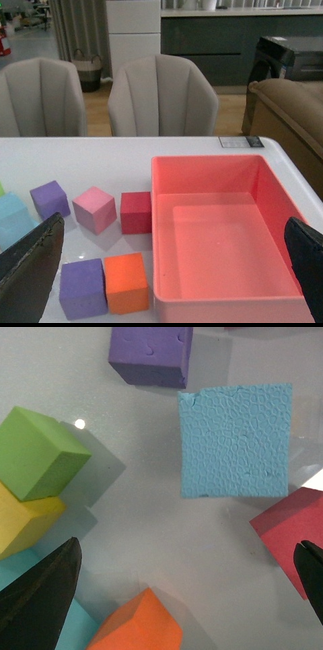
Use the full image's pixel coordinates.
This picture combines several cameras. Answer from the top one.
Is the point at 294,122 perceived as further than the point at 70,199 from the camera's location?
Yes

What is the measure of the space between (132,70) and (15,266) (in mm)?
1049

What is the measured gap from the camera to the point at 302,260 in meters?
0.090

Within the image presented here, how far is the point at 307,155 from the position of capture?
1.204 meters

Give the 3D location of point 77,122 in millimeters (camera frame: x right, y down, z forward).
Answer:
(-344, -158, 1088)

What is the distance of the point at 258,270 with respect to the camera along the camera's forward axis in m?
0.470

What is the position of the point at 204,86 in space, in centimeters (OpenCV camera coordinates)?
(16.4, -28.8, 104.6)

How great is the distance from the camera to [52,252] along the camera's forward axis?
0.087 metres

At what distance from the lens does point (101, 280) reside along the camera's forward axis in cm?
38.0

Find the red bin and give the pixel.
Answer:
(219, 228)

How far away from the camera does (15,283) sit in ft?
0.224

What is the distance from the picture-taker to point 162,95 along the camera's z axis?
42.60 inches

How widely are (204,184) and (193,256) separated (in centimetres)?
18.9

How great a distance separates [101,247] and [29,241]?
1.521ft

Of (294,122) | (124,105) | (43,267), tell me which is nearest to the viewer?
(43,267)

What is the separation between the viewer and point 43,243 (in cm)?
8.1

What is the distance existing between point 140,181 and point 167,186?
93 mm

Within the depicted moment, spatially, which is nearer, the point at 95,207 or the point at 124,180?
the point at 95,207
